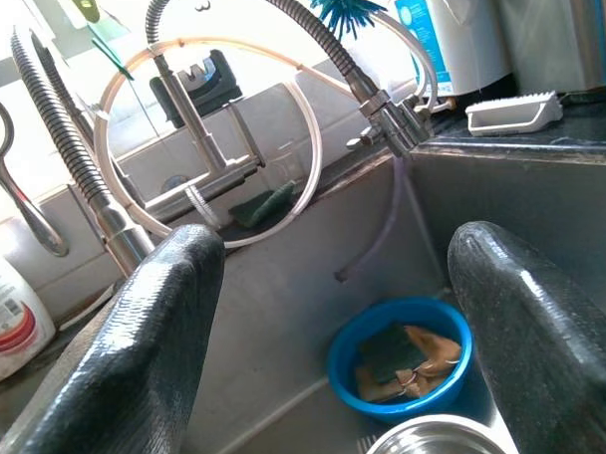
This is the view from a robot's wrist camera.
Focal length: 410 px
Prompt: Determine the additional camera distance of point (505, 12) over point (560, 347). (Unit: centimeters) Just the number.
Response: 29.9

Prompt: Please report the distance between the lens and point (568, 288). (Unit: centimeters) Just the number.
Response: 6.6

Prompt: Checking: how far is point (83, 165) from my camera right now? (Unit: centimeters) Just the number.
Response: 21.4

